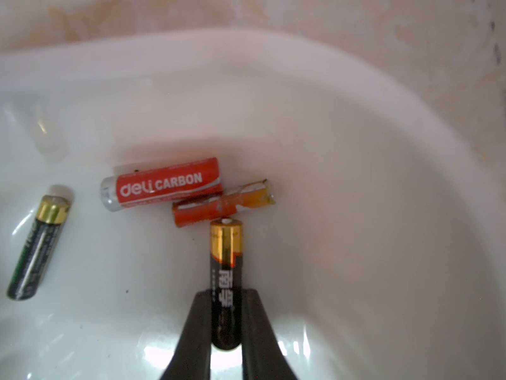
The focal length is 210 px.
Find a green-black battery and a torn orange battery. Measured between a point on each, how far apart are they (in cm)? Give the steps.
Green-black battery: pixel (38, 254), depth ≈ 9.0 cm
Torn orange battery: pixel (223, 203), depth ≈ 9.0 cm
Offset in the image plane ≈ 8.1 cm
Depth offset = 9.0 - 9.0 = 0.0 cm
Total distance = √(offset in the image plane² + depth offset²) = √(8.1² + 0.0²) = 8.1 cm
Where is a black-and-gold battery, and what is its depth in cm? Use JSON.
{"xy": [226, 263], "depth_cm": 8.7}
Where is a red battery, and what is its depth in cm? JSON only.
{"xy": [161, 187], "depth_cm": 8.6}
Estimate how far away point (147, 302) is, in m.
0.10
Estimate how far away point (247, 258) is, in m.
0.10
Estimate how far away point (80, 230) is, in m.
0.10
